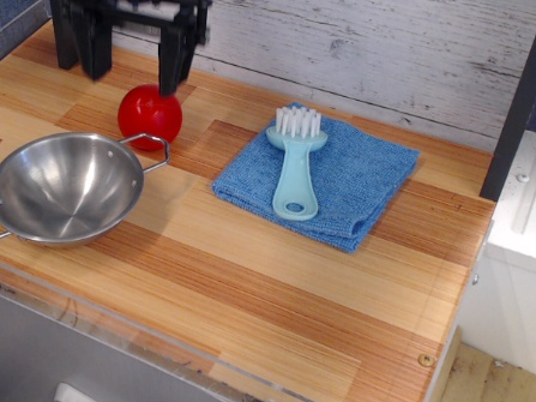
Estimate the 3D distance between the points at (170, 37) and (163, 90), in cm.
4.0
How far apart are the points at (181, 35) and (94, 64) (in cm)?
7.3
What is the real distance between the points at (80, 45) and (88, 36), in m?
0.010
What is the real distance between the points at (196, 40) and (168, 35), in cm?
1.8
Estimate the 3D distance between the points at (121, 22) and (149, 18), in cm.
1.9
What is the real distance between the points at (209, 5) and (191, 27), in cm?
2.1
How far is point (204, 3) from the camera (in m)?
0.444
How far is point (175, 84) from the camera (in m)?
0.475
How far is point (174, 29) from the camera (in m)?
0.450
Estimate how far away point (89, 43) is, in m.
0.479
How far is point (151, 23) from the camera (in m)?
0.463
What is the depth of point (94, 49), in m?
0.485
